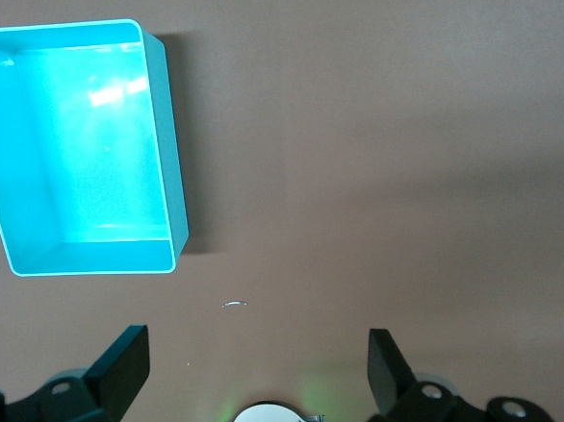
- Which one is less deep in the scene, the surface at <164, 412> or the surface at <451, 60>?
= surface at <451, 60>
- Compute the depth of the surface at <293, 335> in camera coordinates. I need it in centimetres.
= 65.4
- Tell me the distance from the camera to the surface at <64, 53>. I need it in centimetres.
= 53.3
- Can you measure the surface at <305, 192> to the surface at <293, 335> in centimetres?
= 25.9
